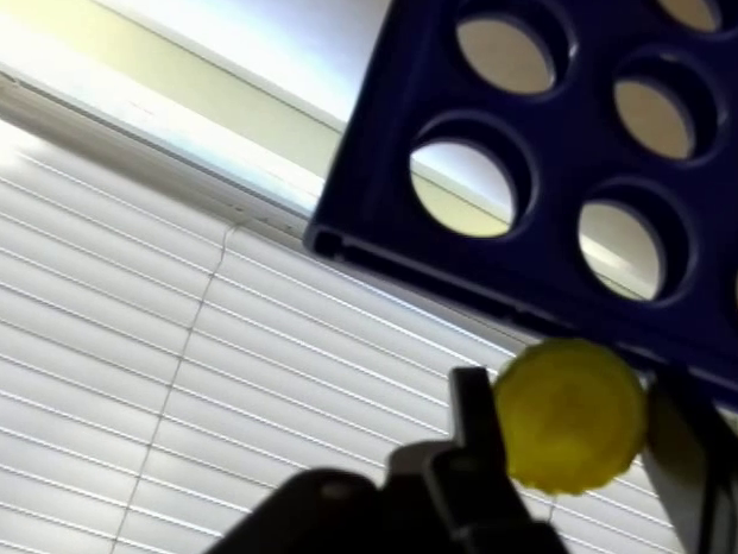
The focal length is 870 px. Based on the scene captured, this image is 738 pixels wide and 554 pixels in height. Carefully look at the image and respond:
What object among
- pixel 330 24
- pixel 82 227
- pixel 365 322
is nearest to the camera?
pixel 330 24

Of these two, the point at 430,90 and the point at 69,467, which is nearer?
the point at 430,90

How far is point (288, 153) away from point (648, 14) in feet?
1.80

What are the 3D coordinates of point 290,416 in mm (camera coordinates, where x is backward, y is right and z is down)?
(-628, -56, 101)

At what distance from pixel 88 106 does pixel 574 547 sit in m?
0.50

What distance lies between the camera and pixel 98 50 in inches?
25.79

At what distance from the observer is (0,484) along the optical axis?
544 mm

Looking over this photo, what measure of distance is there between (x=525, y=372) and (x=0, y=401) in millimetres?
482

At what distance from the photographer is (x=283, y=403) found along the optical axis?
0.63 m

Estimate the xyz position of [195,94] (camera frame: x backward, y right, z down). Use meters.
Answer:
(-0.676, -0.131, -0.138)

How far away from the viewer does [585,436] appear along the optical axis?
0.15 metres

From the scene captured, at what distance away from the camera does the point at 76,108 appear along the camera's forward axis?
0.61 meters

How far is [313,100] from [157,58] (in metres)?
0.12

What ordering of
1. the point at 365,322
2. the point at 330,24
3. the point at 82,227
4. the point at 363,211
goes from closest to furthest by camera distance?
1. the point at 363,211
2. the point at 330,24
3. the point at 82,227
4. the point at 365,322

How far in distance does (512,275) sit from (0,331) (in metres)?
0.49

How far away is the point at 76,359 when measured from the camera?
0.58 meters

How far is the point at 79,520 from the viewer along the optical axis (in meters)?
0.56

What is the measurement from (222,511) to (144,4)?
35.0 centimetres

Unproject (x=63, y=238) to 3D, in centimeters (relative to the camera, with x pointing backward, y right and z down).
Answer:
(-58.8, -20.0, -2.5)

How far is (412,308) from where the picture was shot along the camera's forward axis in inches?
26.95

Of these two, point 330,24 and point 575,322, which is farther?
point 330,24

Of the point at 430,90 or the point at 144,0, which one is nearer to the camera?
the point at 430,90

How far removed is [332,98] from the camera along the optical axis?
25.07 inches
